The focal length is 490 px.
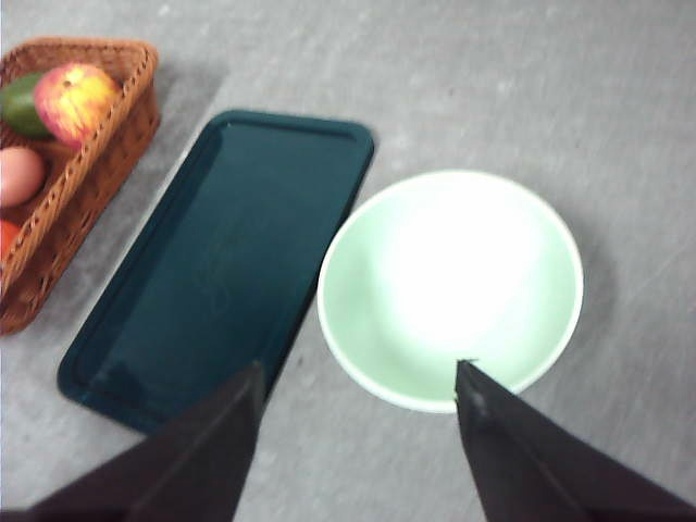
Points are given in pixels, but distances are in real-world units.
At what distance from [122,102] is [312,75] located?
0.522ft

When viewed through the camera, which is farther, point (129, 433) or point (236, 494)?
point (129, 433)

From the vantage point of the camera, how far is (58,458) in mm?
331

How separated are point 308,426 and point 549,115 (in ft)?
0.88

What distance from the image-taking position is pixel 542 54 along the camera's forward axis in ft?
1.25

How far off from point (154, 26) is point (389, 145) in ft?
1.13

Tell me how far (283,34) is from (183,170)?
0.17 metres

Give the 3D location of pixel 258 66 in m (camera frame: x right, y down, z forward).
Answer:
(-0.094, -0.182, 0.466)

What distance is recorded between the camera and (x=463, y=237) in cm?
32.7

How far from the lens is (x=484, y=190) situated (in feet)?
0.98

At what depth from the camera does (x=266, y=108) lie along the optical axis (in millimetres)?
436

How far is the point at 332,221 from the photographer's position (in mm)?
353

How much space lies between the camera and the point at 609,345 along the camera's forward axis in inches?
10.79

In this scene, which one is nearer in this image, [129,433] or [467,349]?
[467,349]

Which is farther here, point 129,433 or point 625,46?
point 625,46

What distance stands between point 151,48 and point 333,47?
156 mm

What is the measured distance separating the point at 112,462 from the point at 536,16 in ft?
1.43

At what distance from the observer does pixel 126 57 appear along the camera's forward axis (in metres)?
0.43

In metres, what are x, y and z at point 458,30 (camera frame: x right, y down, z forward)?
(0.085, -0.194, 0.418)

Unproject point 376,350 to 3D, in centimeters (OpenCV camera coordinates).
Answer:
(1.1, 5.3, 28.8)

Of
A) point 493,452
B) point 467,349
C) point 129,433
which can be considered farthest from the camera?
point 129,433

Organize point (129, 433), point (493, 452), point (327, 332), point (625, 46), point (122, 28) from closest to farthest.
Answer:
1. point (493, 452)
2. point (327, 332)
3. point (129, 433)
4. point (625, 46)
5. point (122, 28)

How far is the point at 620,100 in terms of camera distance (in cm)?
34.3
